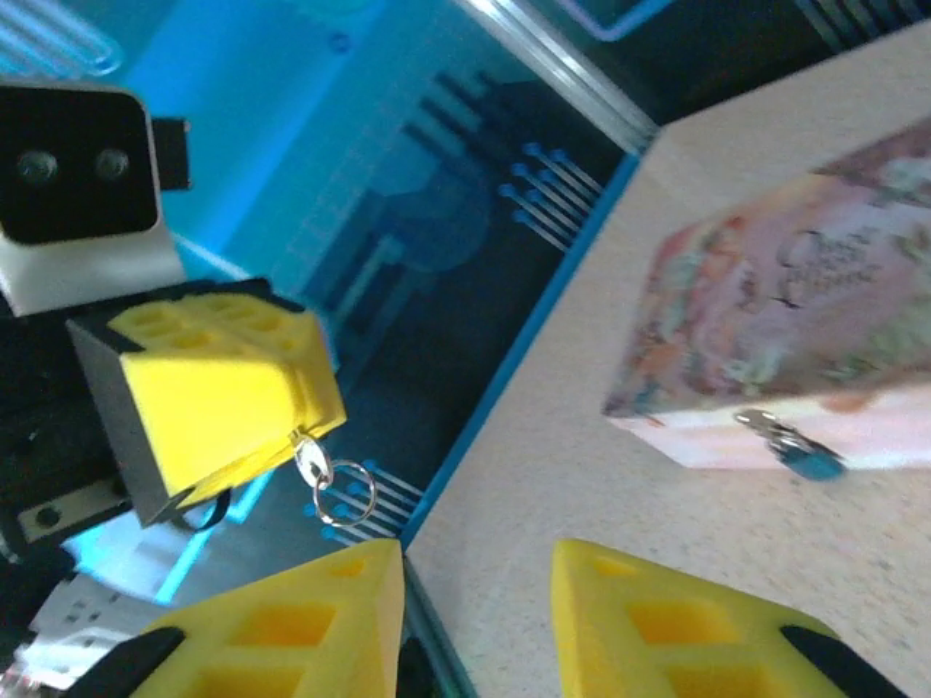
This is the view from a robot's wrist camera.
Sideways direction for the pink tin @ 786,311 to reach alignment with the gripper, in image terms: left.
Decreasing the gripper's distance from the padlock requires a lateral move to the right.
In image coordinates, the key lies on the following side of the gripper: left.
